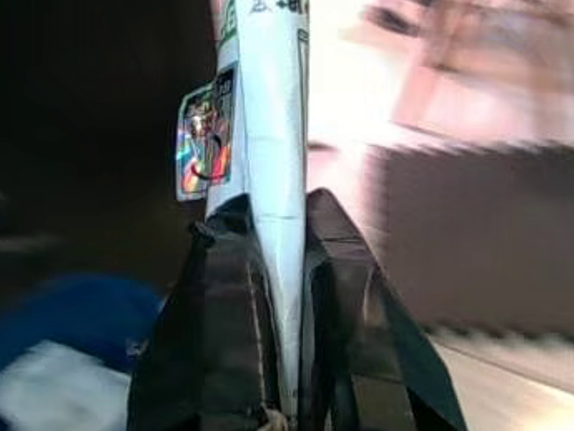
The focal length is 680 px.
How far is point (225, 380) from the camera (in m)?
0.066
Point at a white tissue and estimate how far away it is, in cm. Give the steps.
Pixel: (62, 403)
Edge pixels: (8, 427), (117, 372)
Size in pixels = sqrt((117 - 8)^2 + (427 - 372)^2) = 122 px
Real size: about 16.4 cm
Depth = focal length * real size / size in pixels = 680 * 16.4 / 122 = 91.4 cm
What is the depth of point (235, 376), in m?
0.066
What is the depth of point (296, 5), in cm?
12.3
